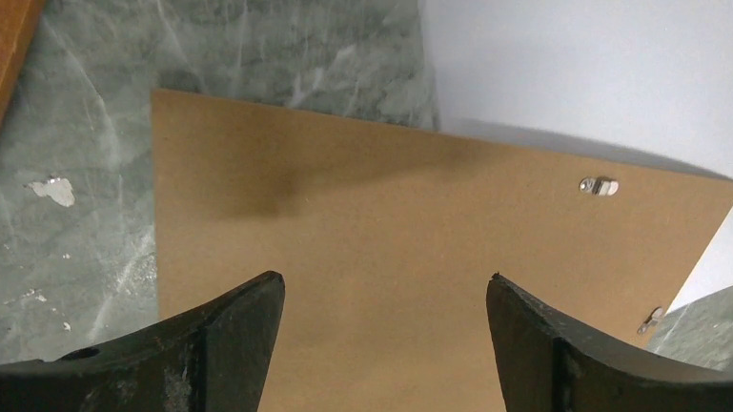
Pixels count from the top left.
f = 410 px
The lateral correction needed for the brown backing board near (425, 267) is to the right.
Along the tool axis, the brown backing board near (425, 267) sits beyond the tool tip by 3.9 centimeters.
